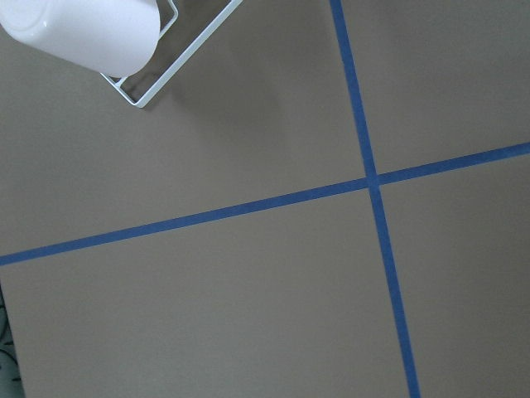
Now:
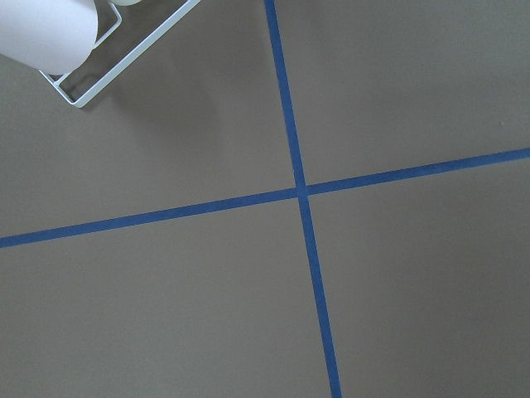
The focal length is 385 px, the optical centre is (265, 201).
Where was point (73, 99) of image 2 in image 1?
[134, 100]
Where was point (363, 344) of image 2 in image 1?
[445, 341]
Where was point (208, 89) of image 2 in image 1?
[268, 78]
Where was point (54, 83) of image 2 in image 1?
[115, 84]
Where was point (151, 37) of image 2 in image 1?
[209, 29]
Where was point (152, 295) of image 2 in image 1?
[222, 293]
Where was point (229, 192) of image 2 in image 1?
[295, 186]
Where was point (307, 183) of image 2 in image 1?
[378, 172]
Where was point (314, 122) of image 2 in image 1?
[383, 106]
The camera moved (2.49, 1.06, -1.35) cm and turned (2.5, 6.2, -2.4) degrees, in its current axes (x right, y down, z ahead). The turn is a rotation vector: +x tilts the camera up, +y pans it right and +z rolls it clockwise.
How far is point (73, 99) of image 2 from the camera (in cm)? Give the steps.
In image 1: (134, 100)
Lens distortion: small
With the camera's turn undone = (134, 100) rotated by (-2.5, -6.2, 2.4) degrees = (92, 107)
Disparity in x = 92 - 73 = 19 px
Pixels from centre = 92 - 265 = -173 px
Depth = (focal length * move right - pixels from centre * move ahead) / disparity = (385 * 2.49 - (-173) * (-1.35)) / 19 = (958.65 - 233.55) / 19 = 725.1 / 19 = 38.2 cm
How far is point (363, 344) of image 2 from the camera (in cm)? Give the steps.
In image 1: (445, 341)
Lens distortion: small
With the camera's turn undone = (445, 341) rotated by (-2.5, -6.2, 2.4) degrees = (393, 360)
Disparity in x = 393 - 363 = 30 px
Pixels from centre = 393 - 265 = 128 px
Depth = (focal length * move right - pixels from centre * move ahead) / disparity = (385 * 2.49 - 128 * (-1.35)) / 30 = (958.65 - (-172.8)) / 30 = 1131.45 / 30 = 37.7 cm
